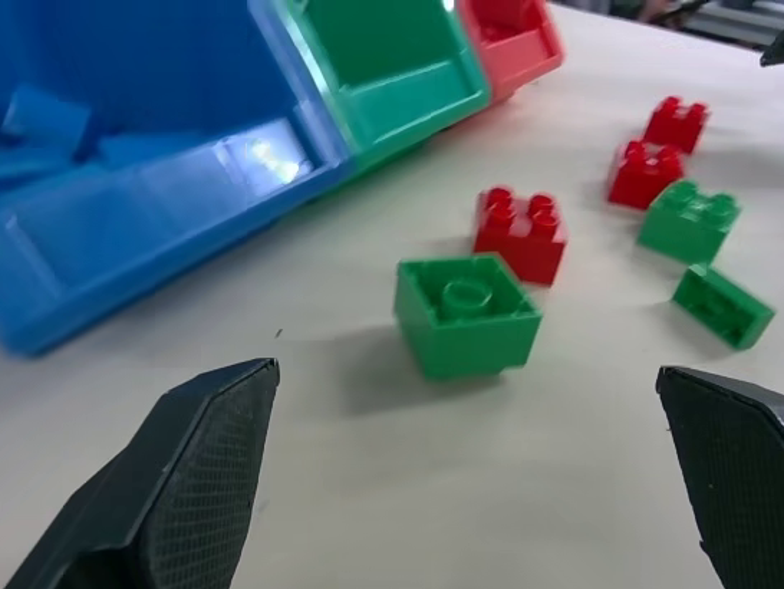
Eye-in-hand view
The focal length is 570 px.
grip width for the green block located at (x=467, y=316) ... 0.042 m
